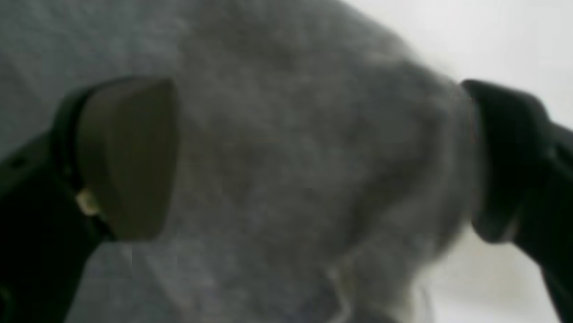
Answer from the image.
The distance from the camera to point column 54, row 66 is 0.115 metres.
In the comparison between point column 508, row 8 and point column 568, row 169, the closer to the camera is point column 568, row 169.
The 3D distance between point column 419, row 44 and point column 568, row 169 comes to 0.073 metres.
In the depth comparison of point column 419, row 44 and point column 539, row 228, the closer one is point column 539, row 228.
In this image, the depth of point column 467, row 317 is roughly 0.128 metres.
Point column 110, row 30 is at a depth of 0.110 metres.
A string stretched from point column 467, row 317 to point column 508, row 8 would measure 0.101 metres.
